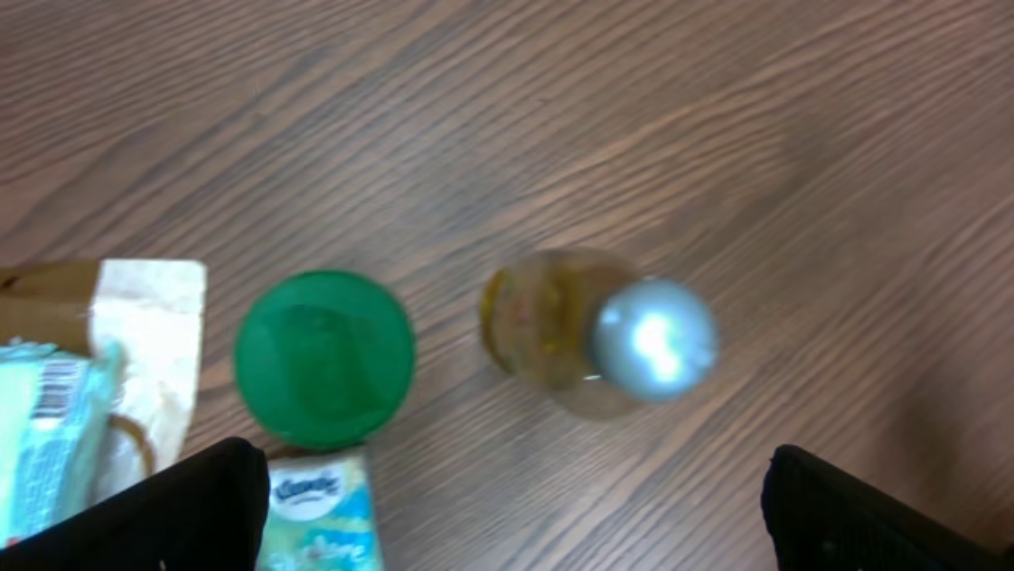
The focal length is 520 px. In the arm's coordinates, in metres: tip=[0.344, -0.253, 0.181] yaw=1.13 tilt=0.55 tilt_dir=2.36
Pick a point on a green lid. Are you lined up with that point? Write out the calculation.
Green lid: pixel (325, 343)
Spot straight below the gripper: (437, 368)
Gap right in the image ≈ -0.046 m
Gap up in the image ≈ 0.018 m
Image right, in the arm's axes = (cos(yaw), sin(yaw)) = (cos(1.13), sin(1.13)) = (0.427, 0.904)
Image up, in the arm's axes = (-sin(yaw), cos(yaw)) = (-0.904, 0.427)
Move = gap right × image right + gap up × image up = -0.046 × (0.427, 0.904) + 0.018 × (-0.904, 0.427) = (-0.036, -0.034) m
New position = tip + move = (0.344, -0.253) + (-0.036, -0.034) = (0.308, -0.287) m
Distance to move = √((-0.036)² + (-0.034)²) = 0.050 m
Lined up (within 0.02 m)? 0.050 ≥ 0.02, so no
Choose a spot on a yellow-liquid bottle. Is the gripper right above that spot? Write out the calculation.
Yellow-liquid bottle: pixel (596, 332)
Spot straight below the gripper: (437, 368)
Gap right in the image ≈ 0.030 m
Gap up in the image ≈ 0.025 m
Image right, in the arm's axes = (cos(yaw), sin(yaw)) = (cos(1.13), sin(1.13)) = (0.427, 0.904)
Image up, in the arm's axes = (-sin(yaw), cos(yaw)) = (-0.904, 0.427)
Move = gap right × image right + gap up × image up = 0.030 × (0.427, 0.904) + 0.025 × (-0.904, 0.427) = (-0.010, 0.038) m
New position = tip + move = (0.344, -0.253) + (-0.010, 0.038) = (0.334, -0.215) m
Distance to move = √((-0.010)² + 0.038²) = 0.039 m
Lined up (within 0.02 m)? 0.039 ≥ 0.02, so no
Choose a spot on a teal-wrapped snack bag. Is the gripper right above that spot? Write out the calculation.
Teal-wrapped snack bag: pixel (319, 528)
Spot straight below the gripper: (437, 368)
Gap right in the image ≈ -0.055 m
Gap up in the image ≈ -0.070 m
Image right, in the arm's axes = (cos(yaw), sin(yaw)) = (cos(1.13), sin(1.13)) = (0.427, 0.904)
Image up, in the arm's axes = (-sin(yaw), cos(yaw)) = (-0.904, 0.427)
Move = gap right × image right + gap up × image up = -0.055 × (0.427, 0.904) + (-0.070) × (-0.904, 0.427) = (0.040, -0.080) m
New position = tip + move = (0.344, -0.253) + (0.040, -0.080) = (0.384, -0.333) m
Distance to move = √(0.040² + (-0.080)²) = 0.089 m
Lined up (within 0.02 m)? 0.089 ≥ 0.02, so no
